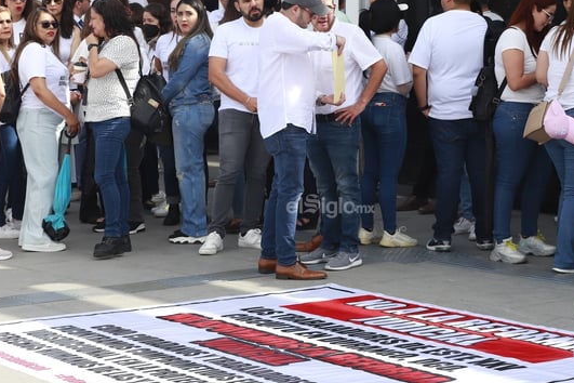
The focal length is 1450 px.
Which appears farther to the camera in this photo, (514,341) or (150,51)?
(150,51)

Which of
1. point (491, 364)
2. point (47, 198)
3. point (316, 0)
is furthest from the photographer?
point (47, 198)

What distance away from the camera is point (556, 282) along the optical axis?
29.3 ft

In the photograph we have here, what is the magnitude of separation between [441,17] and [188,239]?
2.41 meters

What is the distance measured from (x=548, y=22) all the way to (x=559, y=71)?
74cm

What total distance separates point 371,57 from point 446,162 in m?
0.98

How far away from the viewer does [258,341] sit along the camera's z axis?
7.24 metres

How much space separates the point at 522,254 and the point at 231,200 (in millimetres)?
2037

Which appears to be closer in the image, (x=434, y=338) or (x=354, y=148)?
(x=434, y=338)

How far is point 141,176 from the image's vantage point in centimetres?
1219

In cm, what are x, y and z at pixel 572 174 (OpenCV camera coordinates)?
(176, -10, 898)

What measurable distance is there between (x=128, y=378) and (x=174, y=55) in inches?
159

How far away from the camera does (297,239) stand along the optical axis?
34.8 ft

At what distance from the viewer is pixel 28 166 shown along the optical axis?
1005 cm

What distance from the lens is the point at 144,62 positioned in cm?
1088

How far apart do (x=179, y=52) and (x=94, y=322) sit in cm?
293

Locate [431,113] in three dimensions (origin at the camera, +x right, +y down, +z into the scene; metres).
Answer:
(0.99, -0.54, 9.91)

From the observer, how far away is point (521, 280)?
901cm

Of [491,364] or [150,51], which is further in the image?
[150,51]

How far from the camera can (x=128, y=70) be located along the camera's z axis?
979 cm

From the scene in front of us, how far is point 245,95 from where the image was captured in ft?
31.7

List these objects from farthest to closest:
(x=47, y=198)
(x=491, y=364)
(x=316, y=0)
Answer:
(x=47, y=198), (x=316, y=0), (x=491, y=364)

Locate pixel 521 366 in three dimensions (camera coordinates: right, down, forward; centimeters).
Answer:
(108, 80, 672)
